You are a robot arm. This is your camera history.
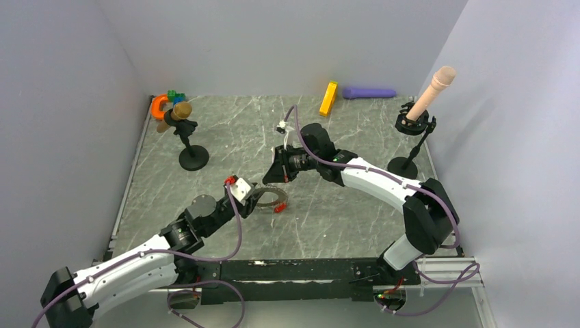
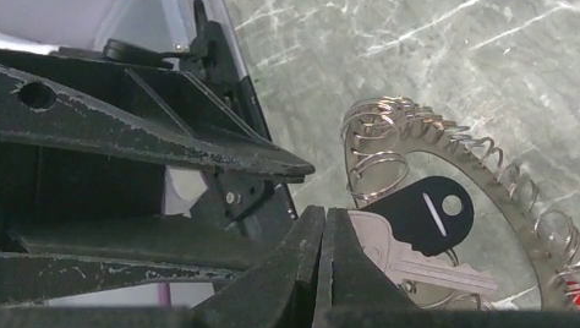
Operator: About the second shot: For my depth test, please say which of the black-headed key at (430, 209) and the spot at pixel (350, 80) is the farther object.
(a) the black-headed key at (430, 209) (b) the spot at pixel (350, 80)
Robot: (b)
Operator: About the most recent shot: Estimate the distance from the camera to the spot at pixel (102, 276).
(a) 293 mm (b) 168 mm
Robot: (b)
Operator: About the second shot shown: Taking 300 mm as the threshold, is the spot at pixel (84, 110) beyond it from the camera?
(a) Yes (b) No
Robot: (b)
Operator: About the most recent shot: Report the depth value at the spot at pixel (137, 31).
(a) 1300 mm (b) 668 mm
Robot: (b)
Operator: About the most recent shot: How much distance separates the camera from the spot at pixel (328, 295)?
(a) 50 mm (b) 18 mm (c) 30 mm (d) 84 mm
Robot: (d)
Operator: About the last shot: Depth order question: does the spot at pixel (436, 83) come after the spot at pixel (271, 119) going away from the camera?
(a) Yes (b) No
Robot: (b)
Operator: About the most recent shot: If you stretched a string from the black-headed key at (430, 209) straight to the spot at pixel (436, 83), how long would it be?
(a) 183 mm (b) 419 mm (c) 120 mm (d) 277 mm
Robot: (a)
